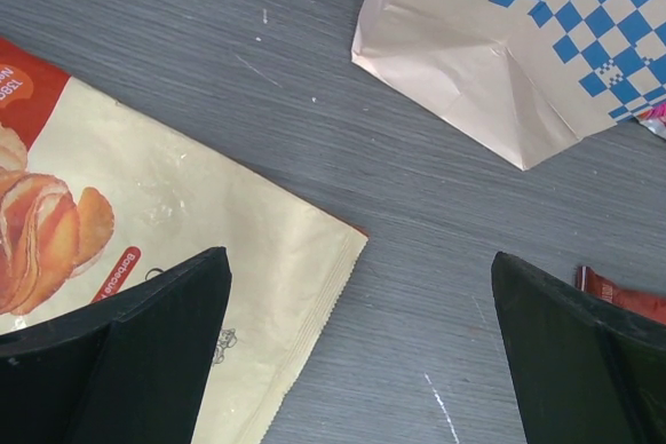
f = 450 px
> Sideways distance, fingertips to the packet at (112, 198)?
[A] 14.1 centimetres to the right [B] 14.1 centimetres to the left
B
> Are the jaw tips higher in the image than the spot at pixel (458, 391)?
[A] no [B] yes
B
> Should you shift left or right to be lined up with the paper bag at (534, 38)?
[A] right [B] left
A
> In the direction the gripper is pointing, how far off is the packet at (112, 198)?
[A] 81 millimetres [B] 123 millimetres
A
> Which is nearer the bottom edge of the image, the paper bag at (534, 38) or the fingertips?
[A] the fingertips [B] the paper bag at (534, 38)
A
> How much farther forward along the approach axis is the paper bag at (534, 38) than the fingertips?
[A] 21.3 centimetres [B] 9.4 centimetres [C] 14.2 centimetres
C
